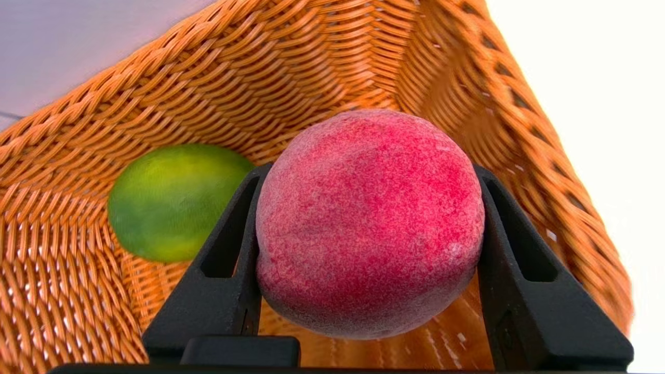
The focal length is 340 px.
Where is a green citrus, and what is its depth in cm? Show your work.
Position in the image: (174, 187)
Endpoints: (133, 253), (204, 144)
Apparent size = sqrt((204 - 133)**2 + (253 - 144)**2) = 130 px
Actual size ~ 6.8 cm
Distance from the camera = focal length * actual size / apparent size = 340 * 6.8 / 130 = 17.8 cm
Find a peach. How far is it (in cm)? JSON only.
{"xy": [370, 211], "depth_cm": 8.1}
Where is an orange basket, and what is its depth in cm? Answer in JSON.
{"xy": [264, 65], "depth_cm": 17.7}
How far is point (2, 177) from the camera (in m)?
0.183
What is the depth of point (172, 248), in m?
0.171
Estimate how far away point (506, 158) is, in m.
0.132
